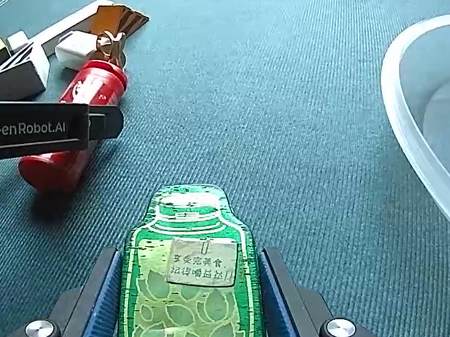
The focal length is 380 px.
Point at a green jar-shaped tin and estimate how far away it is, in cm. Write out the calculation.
Location: (190, 290)
Edges: (121, 283), (259, 283)
Size in the image = 259 - 121 = 138 px
True size ≈ 4.0 cm
Depth = focal length * true size / size in the image = 380 * 4.0 / 138 = 11.0 cm
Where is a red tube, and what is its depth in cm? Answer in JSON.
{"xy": [97, 85], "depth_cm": 22.5}
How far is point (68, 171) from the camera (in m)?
0.187
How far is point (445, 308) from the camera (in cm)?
11.8
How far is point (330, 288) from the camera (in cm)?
13.8
